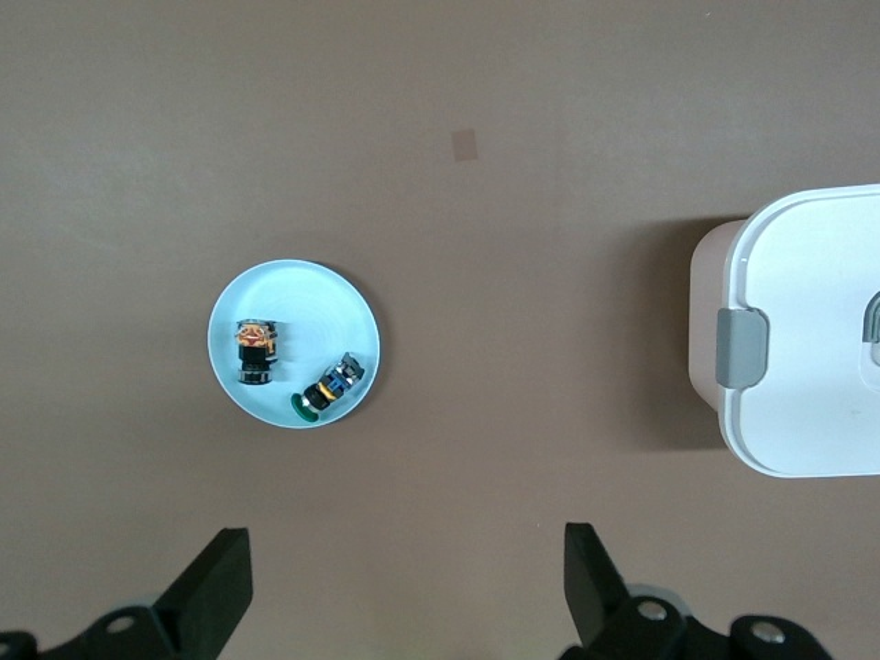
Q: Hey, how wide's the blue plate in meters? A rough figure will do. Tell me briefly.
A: To fit around the blue plate, the fingers should spread 0.19 metres.
